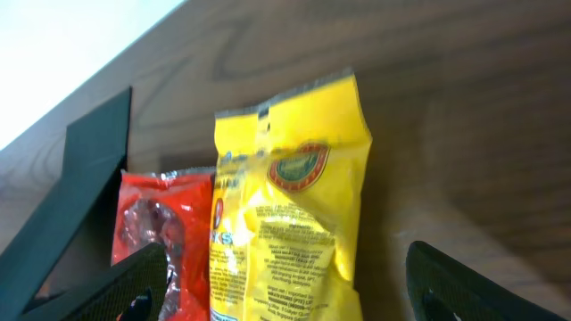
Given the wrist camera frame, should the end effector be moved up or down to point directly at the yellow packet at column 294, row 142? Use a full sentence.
To aim directly at the yellow packet at column 294, row 142, the end effector must shift, in its own camera frame, up.

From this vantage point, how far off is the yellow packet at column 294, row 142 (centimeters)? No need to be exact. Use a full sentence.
The range from the camera to the yellow packet at column 294, row 142 is 13 cm.

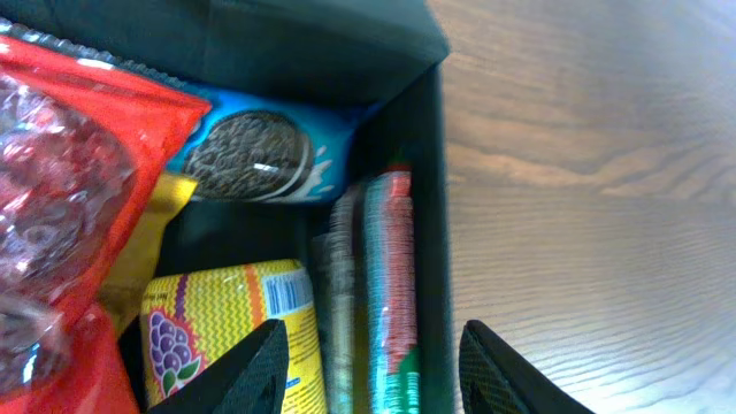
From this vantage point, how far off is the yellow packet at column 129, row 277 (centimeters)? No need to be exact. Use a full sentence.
The range from the camera to the yellow packet at column 129, row 277 is 13 cm.

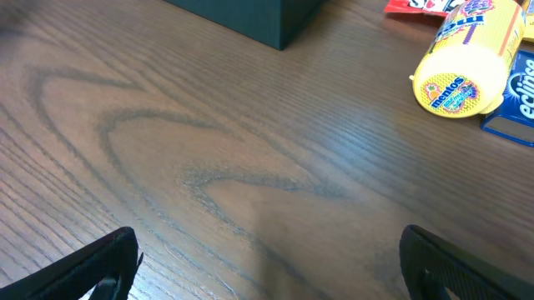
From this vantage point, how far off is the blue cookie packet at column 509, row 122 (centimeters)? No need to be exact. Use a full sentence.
The range from the camera to the blue cookie packet at column 509, row 122 is 20 cm.

